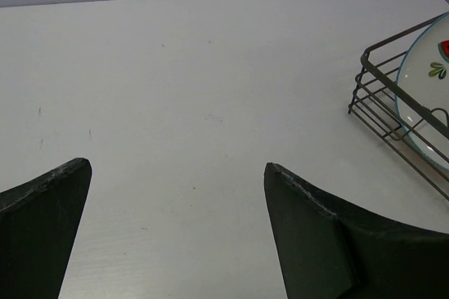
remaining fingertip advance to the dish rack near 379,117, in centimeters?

22.6 cm from the fingertips.

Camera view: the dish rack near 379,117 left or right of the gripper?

Right, no doubt.

